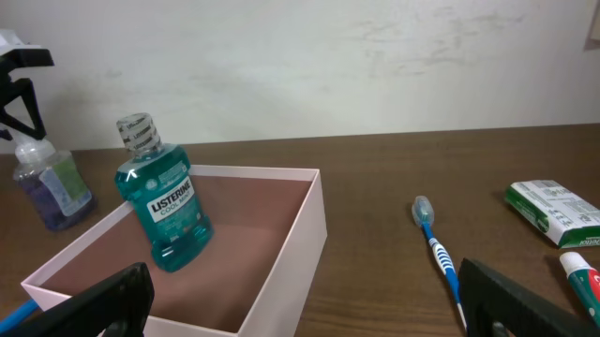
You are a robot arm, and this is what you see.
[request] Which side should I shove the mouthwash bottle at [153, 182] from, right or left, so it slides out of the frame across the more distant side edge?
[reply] left
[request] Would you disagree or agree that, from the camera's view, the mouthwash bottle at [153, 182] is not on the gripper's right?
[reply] agree
